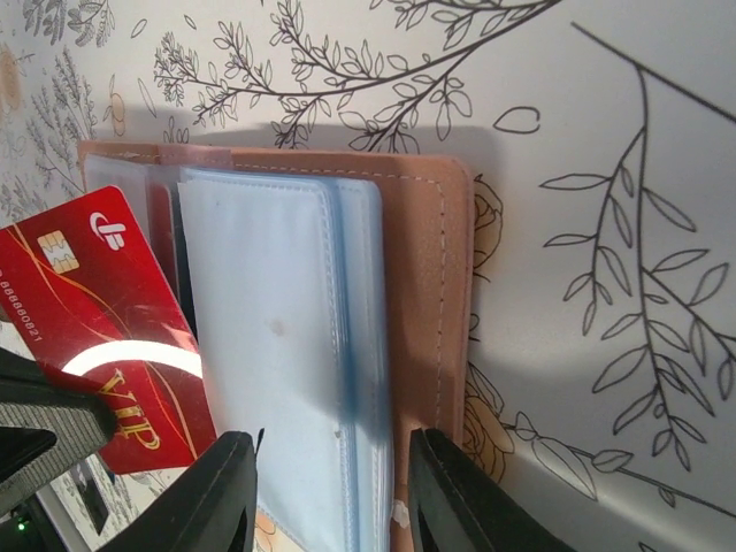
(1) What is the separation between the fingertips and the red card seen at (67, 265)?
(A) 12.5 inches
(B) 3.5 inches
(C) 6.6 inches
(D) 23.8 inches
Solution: (B)
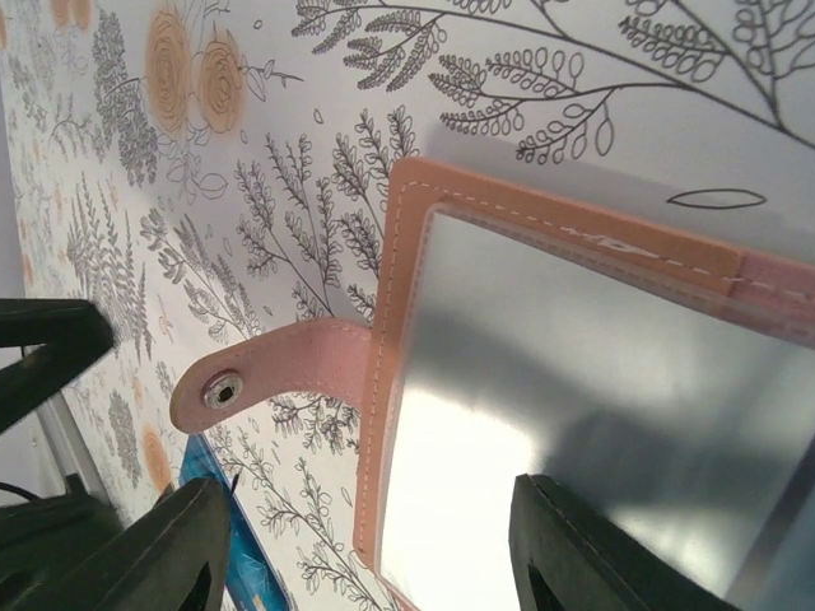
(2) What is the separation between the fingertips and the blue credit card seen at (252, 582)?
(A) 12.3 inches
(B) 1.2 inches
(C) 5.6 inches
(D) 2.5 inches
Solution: (C)
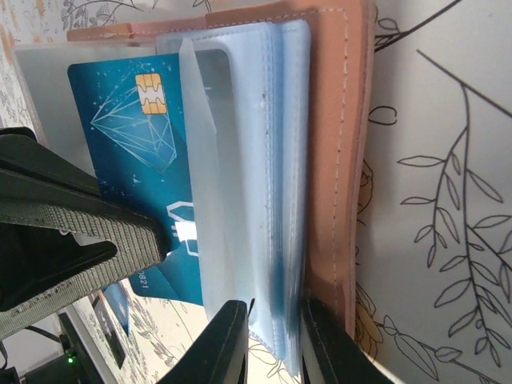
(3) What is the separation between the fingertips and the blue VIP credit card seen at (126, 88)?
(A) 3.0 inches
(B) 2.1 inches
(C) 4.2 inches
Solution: (A)
